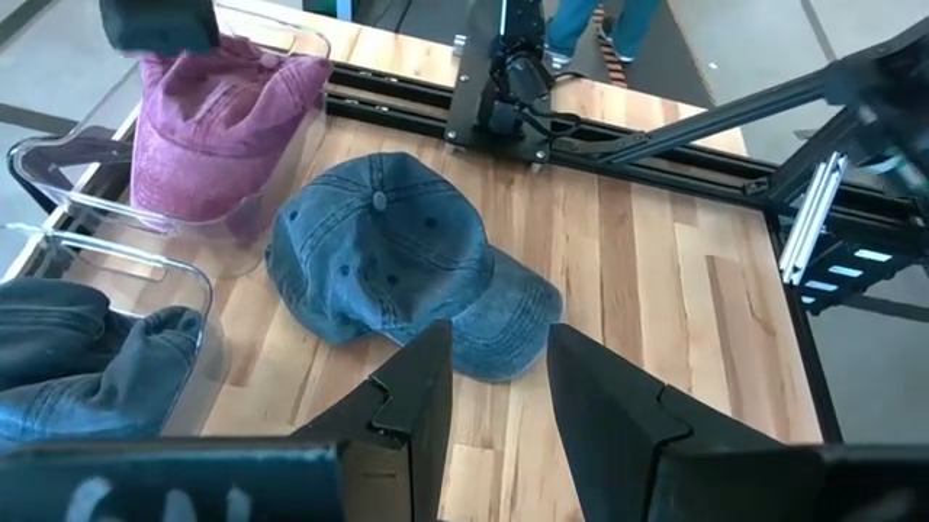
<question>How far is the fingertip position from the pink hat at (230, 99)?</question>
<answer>44.0 centimeters</answer>
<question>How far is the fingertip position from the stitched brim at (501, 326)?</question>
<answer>31.3 centimeters</answer>
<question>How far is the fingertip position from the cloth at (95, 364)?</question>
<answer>33.9 centimeters</answer>
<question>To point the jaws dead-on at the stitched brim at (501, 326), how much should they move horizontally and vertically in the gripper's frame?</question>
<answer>right by 1.9 centimeters, then down by 13.9 centimeters</answer>
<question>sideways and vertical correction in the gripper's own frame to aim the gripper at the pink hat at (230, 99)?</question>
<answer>left by 23.5 centimeters, then up by 5.3 centimeters</answer>
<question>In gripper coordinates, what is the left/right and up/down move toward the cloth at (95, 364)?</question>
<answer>left by 26.5 centimeters, then down by 11.6 centimeters</answer>
